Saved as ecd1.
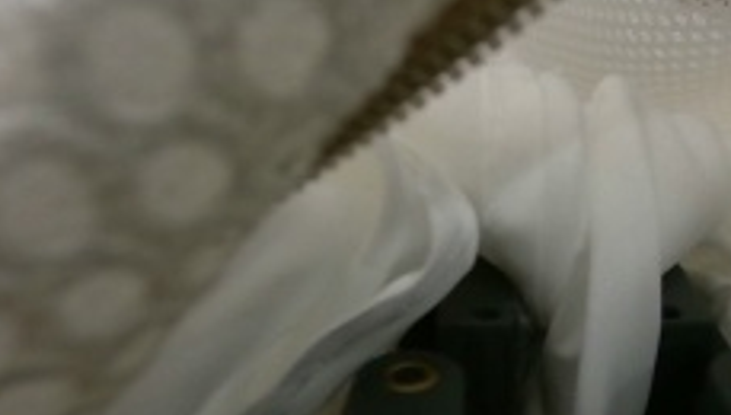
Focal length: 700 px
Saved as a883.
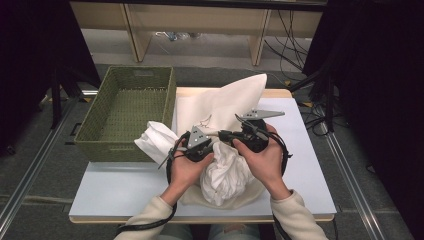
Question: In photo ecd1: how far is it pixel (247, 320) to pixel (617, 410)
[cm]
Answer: 4.2 centimeters.

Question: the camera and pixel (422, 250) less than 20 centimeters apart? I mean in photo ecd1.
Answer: Yes.

